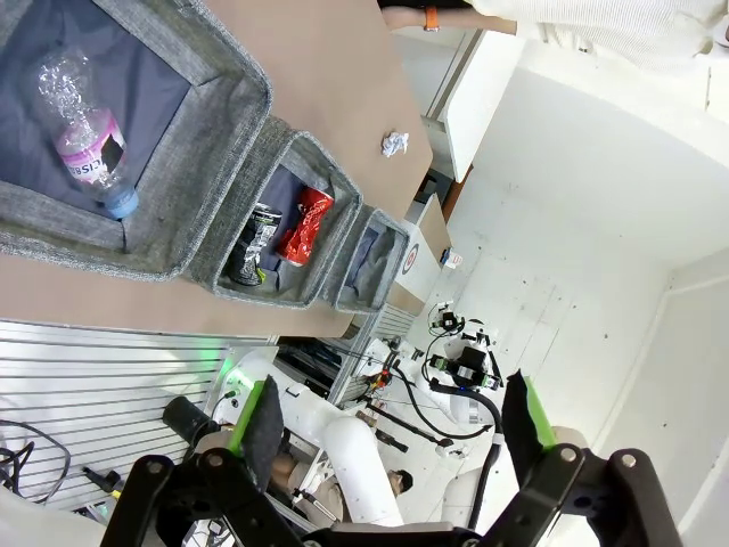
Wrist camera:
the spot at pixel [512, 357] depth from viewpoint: 3399 mm
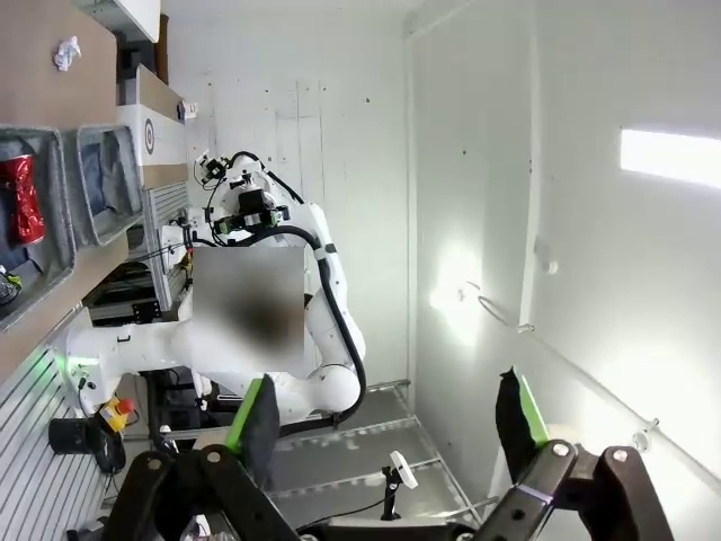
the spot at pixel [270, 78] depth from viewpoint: 3171 mm
